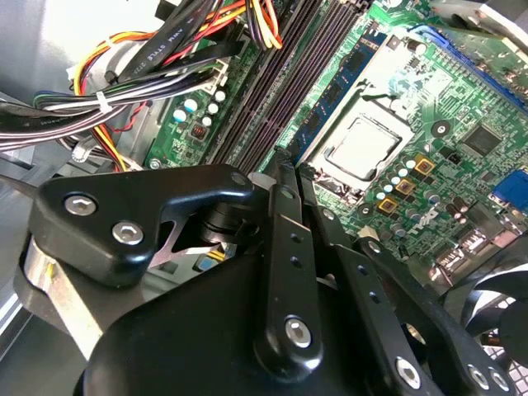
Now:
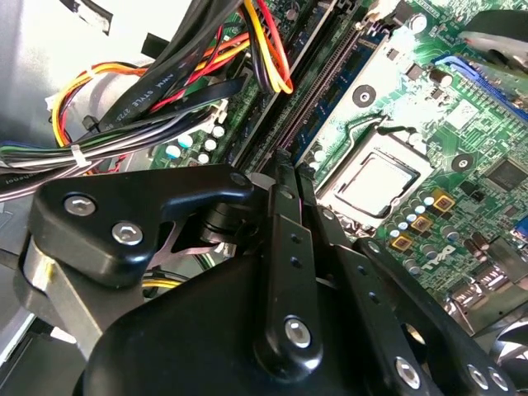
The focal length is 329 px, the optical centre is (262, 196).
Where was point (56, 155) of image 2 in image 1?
[83, 99]
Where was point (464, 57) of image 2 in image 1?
[434, 26]
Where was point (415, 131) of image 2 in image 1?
[396, 98]
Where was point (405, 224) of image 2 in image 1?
[390, 187]
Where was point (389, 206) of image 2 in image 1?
[375, 170]
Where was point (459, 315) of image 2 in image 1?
[443, 278]
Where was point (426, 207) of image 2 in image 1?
[409, 171]
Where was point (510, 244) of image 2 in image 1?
[489, 209]
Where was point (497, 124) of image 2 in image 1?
[471, 91]
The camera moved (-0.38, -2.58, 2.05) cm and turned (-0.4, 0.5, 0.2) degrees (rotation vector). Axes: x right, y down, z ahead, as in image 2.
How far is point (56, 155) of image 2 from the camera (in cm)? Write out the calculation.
In image 1: (83, 99)
Lens distortion: small
Without the rotation = (83, 99) rotated by (0.4, -0.5, -0.2) degrees = (79, 97)
Disparity in y = 97 - 155 = -58 px
Pixels from centre = 97 - 196 = -99 px
Depth = (focal length * move down - pixels from centre * move ahead) / disparity = (329 * (-2.58) - (-99) * 2.05) / (-58) = (-848.82 - (-202.95)) / (-58) = -645.87 / (-58) = 11.1 cm
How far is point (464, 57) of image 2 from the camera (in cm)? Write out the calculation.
In image 1: (434, 26)
Lens distortion: small
Without the rotation = (434, 26) rotated by (0.4, -0.5, -0.2) degrees = (430, 23)
Disparity in x = 430 - 464 = -34 px
Pixels from centre = 430 - 262 = 168 px
Depth = (focal length * move right - pixels from centre * move ahead) / disparity = (329 * (-0.38) - 168 * 2.05) / (-34) = (-125.02 - 344.4) / (-34) = -469.42 / (-34) = 13.8 cm
